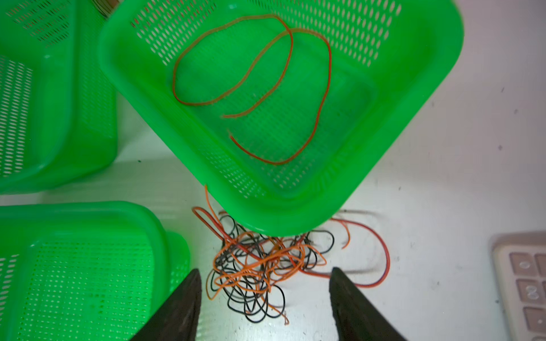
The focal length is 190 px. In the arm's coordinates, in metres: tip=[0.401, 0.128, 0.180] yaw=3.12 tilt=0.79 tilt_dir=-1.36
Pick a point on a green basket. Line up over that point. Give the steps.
Green basket: at (397, 41)
Going straight down, the gripper lands at: (287, 251)
Offset right in the image ≈ 0.133 m
Offset up in the image ≈ 0.205 m
Image right, in the arm's axes = (cos(yaw), sin(yaw)) = (cos(3.12), sin(3.12)) = (-1.000, 0.022)
Image up, in the arm's axes = (-sin(yaw), cos(yaw)) = (-0.022, -1.000)
Move = offset right * image right + offset up * image up = 0.133 * (-1.000, 0.022) + 0.205 * (-0.022, -1.000) = (-0.138, -0.202) m
New position = tip + move = (0.401, 0.128) + (-0.138, -0.202) = (0.263, -0.074) m
Length of the move = sqrt((-0.138)^2 + (-0.202)^2) = 0.245 m
Lined up to begin with (within 0.02 m)? 0.245 >= 0.02, so no
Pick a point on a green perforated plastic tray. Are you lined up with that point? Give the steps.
Green perforated plastic tray: at (91, 269)
Going straight down, the gripper lands at: (287, 251)
Offset right in the image ≈ -0.300 m
Offset up in the image ≈ -0.029 m
Image right, in the arm's axes = (cos(yaw), sin(yaw)) = (cos(3.12), sin(3.12)) = (-1.000, 0.022)
Image up, in the arm's axes = (-sin(yaw), cos(yaw)) = (-0.022, -1.000)
Move = offset right * image right + offset up * image up = -0.300 * (-1.000, 0.022) + (-0.029) * (-0.022, -1.000) = (0.301, 0.022) m
New position = tip + move = (0.401, 0.128) + (0.301, 0.022) = (0.702, 0.150) m
Length of the move = sqrt(0.301^2 + 0.022^2) = 0.302 m
Lined up (within 0.02 m)? 0.302 >= 0.02, so no
